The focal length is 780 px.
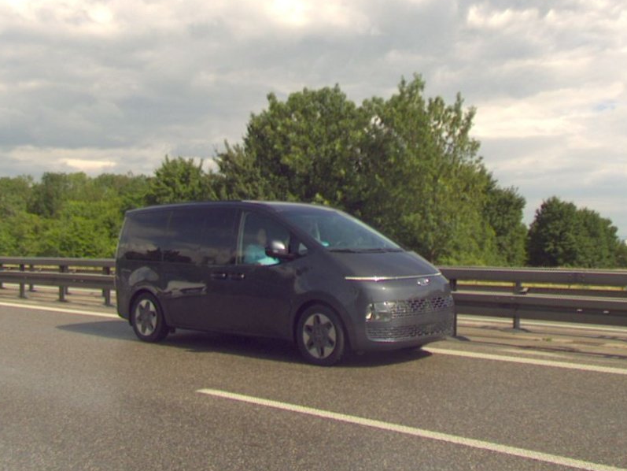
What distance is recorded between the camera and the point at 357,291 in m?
9.17

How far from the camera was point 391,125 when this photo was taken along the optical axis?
4554cm

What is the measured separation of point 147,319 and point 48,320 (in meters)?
4.25

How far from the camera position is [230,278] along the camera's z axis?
9.87 m

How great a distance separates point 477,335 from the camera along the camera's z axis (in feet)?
40.8

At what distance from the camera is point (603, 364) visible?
9114 millimetres

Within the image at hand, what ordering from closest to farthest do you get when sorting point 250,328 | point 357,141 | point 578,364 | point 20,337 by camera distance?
point 578,364 → point 250,328 → point 20,337 → point 357,141

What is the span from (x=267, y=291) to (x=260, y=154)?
42.6m

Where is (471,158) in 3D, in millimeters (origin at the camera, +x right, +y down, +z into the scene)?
(8659, -4134, 43759)

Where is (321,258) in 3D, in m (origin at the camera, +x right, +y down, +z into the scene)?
(0.08, 0.26, 9.26)

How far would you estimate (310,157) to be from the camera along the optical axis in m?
47.8

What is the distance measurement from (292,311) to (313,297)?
333 mm

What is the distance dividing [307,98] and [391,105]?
8037 mm

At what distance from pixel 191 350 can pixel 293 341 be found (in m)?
1.69

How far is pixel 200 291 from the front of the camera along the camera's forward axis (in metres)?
10.3

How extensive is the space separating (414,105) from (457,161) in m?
4.45

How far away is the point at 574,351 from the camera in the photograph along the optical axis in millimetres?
10297

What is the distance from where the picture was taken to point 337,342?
894cm

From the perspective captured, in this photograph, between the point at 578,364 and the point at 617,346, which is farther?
the point at 617,346

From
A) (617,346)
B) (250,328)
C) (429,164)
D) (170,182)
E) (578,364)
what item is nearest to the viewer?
(578,364)

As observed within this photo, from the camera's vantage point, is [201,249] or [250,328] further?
[201,249]

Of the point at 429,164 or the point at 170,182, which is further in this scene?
the point at 170,182

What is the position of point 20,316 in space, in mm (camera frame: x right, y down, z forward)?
(-5779, 1545, 15214)
